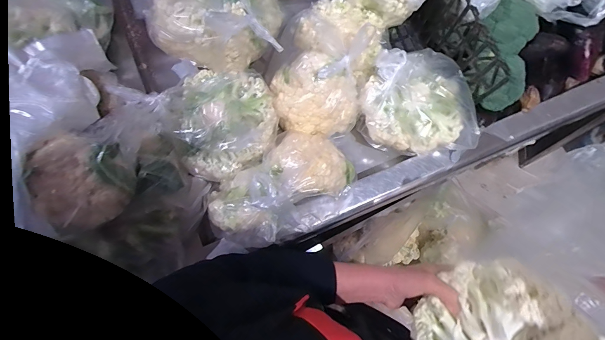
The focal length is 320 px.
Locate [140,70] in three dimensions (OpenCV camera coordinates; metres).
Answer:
(-0.362, -0.221, 0.720)

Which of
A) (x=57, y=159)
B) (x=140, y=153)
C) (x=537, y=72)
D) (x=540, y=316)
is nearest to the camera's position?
(x=540, y=316)

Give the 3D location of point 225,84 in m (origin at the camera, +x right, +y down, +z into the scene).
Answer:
(-0.142, -0.158, 0.598)

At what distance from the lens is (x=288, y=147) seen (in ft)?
1.853

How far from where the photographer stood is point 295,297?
1.130 ft

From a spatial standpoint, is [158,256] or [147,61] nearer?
[158,256]

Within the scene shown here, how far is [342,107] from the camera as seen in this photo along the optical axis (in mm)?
619

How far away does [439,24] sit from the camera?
0.659 metres

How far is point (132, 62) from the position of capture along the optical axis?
0.689m

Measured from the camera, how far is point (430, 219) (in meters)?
1.127

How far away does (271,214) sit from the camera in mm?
533

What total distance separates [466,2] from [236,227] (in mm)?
560

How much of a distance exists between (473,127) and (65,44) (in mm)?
700

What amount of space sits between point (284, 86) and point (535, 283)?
0.483m

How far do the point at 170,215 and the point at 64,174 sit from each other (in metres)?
0.171

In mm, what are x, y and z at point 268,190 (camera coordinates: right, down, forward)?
(-53, 32, 511)

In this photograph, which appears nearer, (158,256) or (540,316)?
(540,316)

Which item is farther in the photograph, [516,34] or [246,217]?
[516,34]

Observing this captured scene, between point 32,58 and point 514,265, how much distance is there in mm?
685

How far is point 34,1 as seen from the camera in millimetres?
530

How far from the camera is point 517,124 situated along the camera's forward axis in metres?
0.665

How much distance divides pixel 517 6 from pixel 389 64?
0.254m

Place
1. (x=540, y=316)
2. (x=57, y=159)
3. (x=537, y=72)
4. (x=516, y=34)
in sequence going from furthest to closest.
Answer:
(x=537, y=72) > (x=516, y=34) > (x=57, y=159) > (x=540, y=316)
